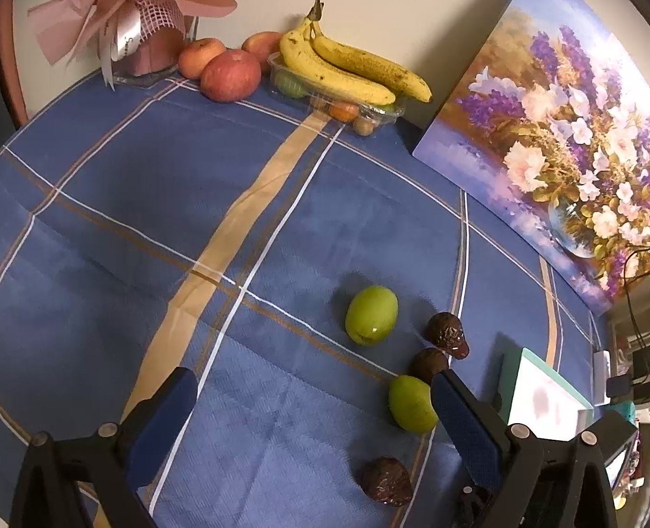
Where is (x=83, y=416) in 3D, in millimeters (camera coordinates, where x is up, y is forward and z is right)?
(-107, 125, -174)

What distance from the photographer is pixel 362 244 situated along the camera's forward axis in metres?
0.27

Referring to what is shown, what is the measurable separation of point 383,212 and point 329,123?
0.15 metres

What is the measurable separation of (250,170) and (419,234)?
189 millimetres

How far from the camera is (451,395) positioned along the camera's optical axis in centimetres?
8.9

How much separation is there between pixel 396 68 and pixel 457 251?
0.25 metres

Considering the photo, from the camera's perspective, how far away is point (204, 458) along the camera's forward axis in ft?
0.48

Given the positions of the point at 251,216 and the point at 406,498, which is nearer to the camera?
the point at 406,498

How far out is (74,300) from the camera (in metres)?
0.16

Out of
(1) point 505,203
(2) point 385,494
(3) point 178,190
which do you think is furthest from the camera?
(1) point 505,203

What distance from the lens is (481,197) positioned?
1.231 ft

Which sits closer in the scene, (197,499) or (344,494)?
(197,499)

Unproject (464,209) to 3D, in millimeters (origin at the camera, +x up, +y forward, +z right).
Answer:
(77, 353, 192)

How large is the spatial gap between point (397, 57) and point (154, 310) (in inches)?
17.49

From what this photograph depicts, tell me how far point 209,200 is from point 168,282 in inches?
3.31

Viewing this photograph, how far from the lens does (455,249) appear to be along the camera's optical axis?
30.9 cm

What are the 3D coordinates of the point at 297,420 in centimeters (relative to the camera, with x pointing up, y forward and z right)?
(-11.2, 18.1, -1.9)

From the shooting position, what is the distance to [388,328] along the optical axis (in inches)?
8.27

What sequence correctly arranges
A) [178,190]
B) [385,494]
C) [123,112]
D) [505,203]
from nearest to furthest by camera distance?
[385,494] < [178,190] < [123,112] < [505,203]

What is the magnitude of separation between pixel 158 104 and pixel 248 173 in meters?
0.18

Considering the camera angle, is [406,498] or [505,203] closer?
[406,498]

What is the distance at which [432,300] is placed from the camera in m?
0.27

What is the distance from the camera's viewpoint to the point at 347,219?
0.898 feet
